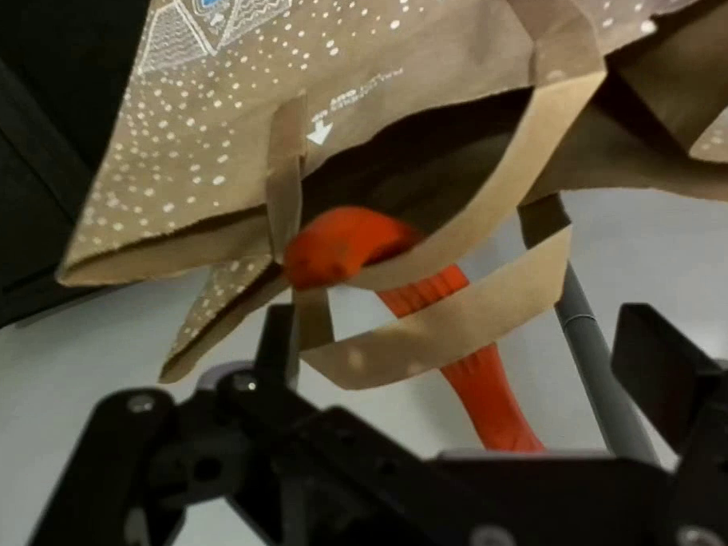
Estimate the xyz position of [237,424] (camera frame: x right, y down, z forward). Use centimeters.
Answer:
(-2.4, 2.8, 10.8)

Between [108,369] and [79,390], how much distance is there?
64mm

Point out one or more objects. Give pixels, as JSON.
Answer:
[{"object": "hook", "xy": [347, 241]}, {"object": "handle strap", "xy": [443, 334]}]

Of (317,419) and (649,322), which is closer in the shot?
(317,419)

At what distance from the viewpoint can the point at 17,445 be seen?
1049 millimetres

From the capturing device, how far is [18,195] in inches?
40.38

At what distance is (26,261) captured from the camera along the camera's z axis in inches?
43.42

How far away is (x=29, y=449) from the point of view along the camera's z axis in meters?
1.024

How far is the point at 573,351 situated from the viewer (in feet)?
1.568

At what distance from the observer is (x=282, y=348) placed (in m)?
0.131

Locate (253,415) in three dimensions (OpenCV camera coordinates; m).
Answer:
(-0.020, 0.026, 0.105)

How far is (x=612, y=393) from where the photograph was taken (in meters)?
0.430

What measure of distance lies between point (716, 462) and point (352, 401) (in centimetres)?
69.3

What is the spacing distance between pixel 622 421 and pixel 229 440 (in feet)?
1.212

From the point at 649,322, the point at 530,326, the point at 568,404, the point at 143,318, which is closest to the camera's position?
the point at 649,322

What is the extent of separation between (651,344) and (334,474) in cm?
9.5

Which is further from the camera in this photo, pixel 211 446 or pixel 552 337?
pixel 552 337

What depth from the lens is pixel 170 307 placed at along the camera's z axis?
119.4cm
